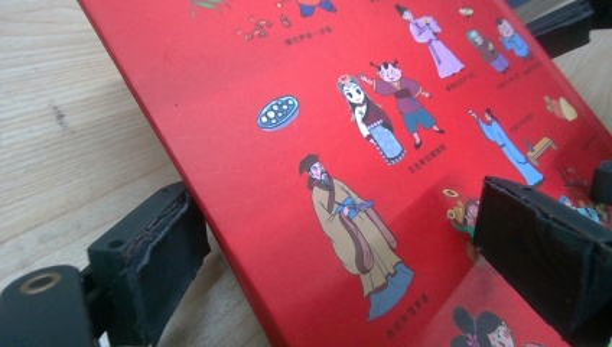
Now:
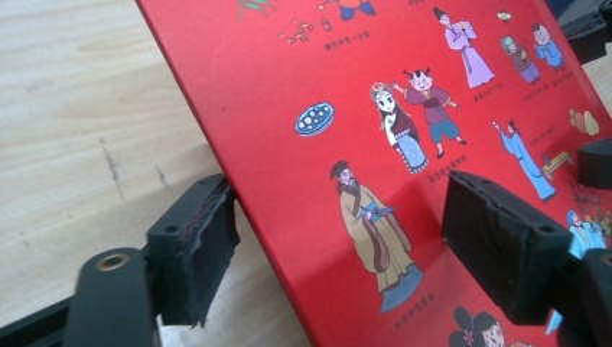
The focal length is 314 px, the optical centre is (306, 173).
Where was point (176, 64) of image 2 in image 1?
moved
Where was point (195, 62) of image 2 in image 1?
moved
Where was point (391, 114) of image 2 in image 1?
moved
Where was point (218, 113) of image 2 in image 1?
moved
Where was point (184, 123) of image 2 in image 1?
[95, 53]
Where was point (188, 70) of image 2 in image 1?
moved
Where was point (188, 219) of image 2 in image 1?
on the gripper
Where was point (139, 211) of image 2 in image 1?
[23, 159]
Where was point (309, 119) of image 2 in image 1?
moved
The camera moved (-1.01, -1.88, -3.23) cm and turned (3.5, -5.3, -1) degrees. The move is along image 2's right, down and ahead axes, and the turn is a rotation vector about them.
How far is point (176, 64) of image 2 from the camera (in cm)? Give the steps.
Same point in image 1: it moved, so can't triangulate
Estimated depth: about 7.8 cm
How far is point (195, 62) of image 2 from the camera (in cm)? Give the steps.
Same point in image 1: it moved, so can't triangulate
Estimated depth: about 8.0 cm
